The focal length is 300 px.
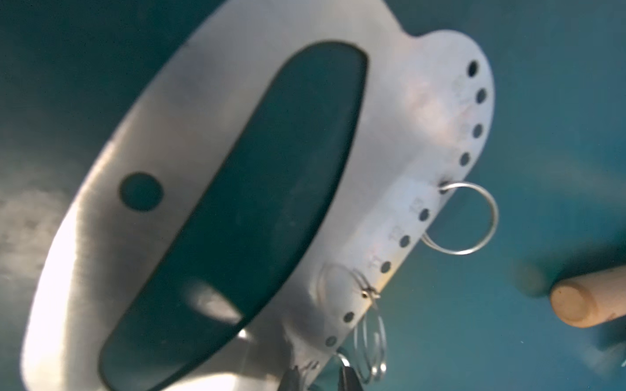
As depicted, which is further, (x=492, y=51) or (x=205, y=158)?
(x=492, y=51)

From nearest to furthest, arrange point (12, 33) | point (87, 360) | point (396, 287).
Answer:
point (12, 33) → point (87, 360) → point (396, 287)

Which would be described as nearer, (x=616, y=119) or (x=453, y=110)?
(x=453, y=110)

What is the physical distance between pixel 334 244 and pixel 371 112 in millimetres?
35

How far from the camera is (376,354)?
11.2 centimetres

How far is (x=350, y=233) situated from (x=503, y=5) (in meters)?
0.070

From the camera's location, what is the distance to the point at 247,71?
62 mm

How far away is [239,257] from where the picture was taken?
0.075 metres

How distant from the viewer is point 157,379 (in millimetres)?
78

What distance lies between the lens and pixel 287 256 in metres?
0.081

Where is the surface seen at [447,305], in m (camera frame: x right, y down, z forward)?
(0.056, 0.043, 0.120)

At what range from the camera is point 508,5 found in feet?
0.267

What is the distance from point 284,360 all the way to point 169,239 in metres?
0.052

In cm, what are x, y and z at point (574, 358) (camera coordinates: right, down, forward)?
(19.5, 11.3, 21.0)

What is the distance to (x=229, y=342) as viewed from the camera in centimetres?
8.2

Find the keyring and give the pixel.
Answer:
[493,201]

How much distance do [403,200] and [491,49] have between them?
4.6cm

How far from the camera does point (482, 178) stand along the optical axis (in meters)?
0.101
